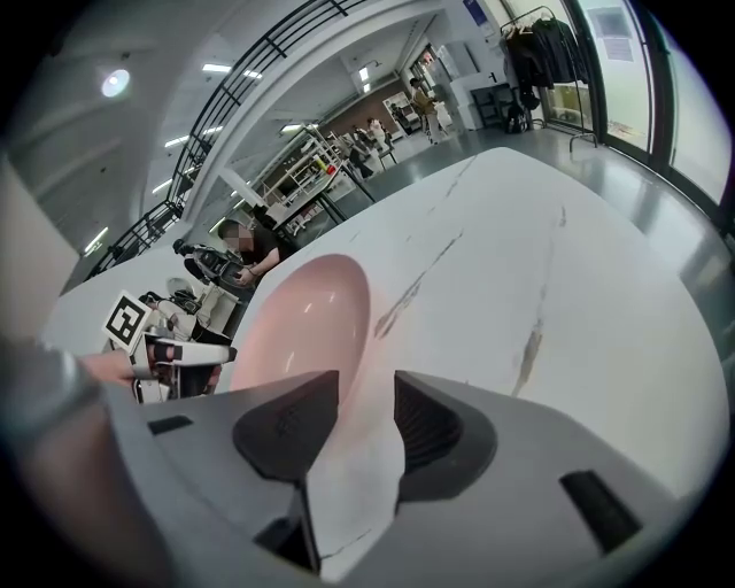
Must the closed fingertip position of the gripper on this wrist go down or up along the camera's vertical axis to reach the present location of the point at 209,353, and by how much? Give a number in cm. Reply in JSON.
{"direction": "down", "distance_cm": 3.6}

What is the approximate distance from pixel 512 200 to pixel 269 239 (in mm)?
1588

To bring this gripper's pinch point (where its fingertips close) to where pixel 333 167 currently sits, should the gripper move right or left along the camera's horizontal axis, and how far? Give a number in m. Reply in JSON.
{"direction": "left", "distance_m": 0.293}

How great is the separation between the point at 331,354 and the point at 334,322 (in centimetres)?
4.0

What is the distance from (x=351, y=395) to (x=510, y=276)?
0.166m

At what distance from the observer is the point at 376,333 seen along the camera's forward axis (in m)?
0.161

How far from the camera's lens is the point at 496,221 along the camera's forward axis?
0.151m

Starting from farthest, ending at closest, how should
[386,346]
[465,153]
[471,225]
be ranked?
1. [465,153]
2. [471,225]
3. [386,346]

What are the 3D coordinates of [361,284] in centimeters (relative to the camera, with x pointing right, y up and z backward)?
(-0.5, 0.5, -17.4)

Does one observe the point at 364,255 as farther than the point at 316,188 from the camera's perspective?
No

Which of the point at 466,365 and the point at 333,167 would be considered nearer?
the point at 466,365

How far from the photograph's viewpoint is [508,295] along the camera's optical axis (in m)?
0.110

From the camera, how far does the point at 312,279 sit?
0.260 metres

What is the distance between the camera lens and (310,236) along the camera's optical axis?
314.7cm

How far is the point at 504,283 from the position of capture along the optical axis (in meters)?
0.116

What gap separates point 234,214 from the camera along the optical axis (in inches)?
174.78

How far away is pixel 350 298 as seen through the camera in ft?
0.673

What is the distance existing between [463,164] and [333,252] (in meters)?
0.289

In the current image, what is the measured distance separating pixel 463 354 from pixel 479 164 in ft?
1.002

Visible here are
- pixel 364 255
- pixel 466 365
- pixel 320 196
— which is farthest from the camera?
pixel 320 196

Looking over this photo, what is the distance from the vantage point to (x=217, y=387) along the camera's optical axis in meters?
0.294

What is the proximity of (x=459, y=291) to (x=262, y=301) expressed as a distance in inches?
16.80

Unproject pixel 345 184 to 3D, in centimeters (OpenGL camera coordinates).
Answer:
(-48.6, 247.1, -371.7)

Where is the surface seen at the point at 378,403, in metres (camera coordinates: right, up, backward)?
(0.010, -0.089, -0.120)

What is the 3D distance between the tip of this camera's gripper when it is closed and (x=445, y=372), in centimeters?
6.3

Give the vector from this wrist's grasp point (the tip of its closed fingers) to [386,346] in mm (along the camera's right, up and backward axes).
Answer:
(25, 3, -40)
